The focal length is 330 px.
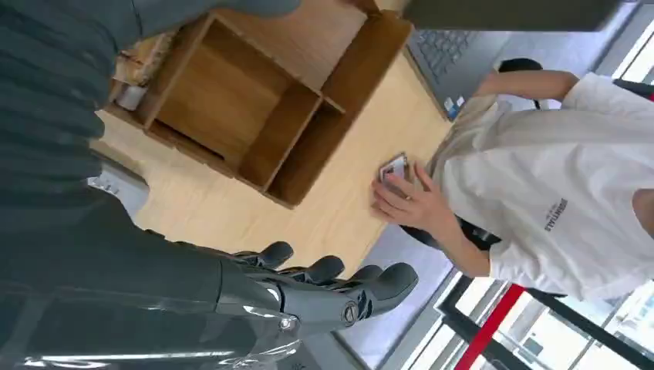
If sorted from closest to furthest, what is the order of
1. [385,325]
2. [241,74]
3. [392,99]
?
1. [241,74]
2. [392,99]
3. [385,325]

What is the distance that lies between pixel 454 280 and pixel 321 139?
10.835 feet

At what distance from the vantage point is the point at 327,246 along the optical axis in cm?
57.6

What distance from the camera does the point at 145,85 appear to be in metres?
0.262

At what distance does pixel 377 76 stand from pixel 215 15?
13.5 centimetres

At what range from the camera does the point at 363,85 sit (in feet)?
0.959

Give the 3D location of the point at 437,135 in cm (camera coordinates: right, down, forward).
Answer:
(21.0, -10.0, 63.5)

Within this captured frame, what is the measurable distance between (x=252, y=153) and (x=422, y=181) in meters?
0.402

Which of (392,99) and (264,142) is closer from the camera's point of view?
(264,142)

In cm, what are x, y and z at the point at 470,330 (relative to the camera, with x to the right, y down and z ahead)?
(129.9, 129.6, 300.3)

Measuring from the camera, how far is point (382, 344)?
290.4 centimetres

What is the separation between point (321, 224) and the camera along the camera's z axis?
0.541 m

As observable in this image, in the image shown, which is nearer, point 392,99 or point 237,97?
point 237,97

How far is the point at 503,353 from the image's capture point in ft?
9.009

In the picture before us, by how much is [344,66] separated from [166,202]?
238 mm

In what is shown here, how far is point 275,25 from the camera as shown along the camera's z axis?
29.3cm

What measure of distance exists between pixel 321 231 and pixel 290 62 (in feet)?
1.008

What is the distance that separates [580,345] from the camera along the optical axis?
3444 millimetres

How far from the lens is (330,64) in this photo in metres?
0.323

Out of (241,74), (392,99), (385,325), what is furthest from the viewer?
(385,325)

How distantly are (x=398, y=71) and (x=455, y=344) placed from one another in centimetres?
374.8

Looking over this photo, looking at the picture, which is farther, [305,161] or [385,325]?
[385,325]

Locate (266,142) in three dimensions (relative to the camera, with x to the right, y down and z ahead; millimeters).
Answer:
(-56, -41, 306)
